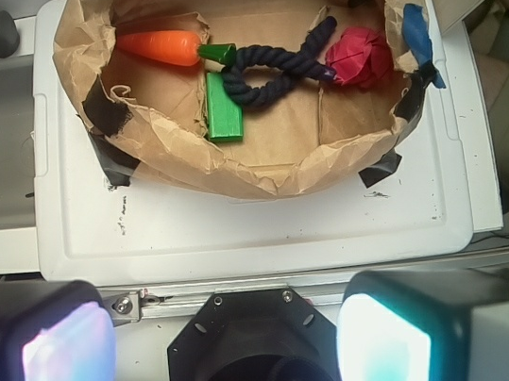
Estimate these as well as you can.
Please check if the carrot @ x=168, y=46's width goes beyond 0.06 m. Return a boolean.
false
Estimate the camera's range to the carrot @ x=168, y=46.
approximately 267 mm
